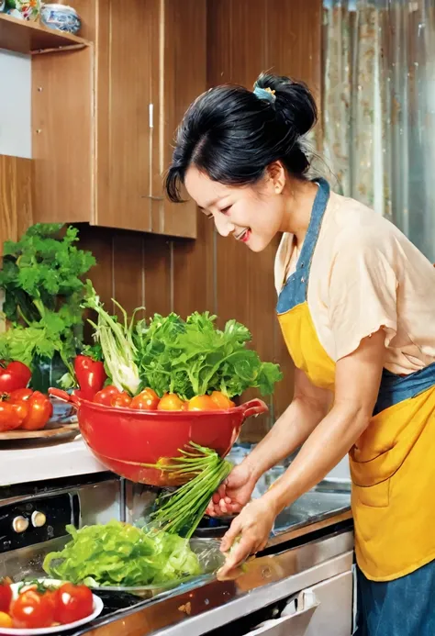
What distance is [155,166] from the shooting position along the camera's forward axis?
2.99 m

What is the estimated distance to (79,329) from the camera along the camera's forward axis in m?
2.54

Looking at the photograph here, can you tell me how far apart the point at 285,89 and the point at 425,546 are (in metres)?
0.89

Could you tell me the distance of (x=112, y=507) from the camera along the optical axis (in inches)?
67.5

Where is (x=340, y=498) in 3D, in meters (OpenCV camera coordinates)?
(0.29, 0.43, 1.99)

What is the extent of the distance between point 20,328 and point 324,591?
1108 millimetres

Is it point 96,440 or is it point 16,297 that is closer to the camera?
point 96,440

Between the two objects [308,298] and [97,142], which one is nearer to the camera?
[308,298]

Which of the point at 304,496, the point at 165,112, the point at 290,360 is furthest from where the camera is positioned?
the point at 290,360

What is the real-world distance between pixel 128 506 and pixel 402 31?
8.60ft

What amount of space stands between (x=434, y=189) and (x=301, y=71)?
77cm

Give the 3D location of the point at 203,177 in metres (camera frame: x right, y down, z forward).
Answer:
(-0.03, -0.25, 1.51)

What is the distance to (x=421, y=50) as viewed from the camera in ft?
11.6

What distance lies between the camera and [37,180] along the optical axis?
2.72 metres

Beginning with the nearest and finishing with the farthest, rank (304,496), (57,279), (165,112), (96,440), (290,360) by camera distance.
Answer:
(96,440), (304,496), (57,279), (165,112), (290,360)

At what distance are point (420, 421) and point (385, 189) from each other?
2178 mm

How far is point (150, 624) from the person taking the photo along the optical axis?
1.21 meters

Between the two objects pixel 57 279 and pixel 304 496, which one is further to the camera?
pixel 57 279

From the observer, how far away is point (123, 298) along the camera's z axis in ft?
10.6

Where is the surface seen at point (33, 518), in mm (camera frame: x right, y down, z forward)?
(-334, 365, 1521)

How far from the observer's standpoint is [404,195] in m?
3.58

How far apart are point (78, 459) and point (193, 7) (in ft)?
7.43

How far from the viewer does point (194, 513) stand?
1.50m
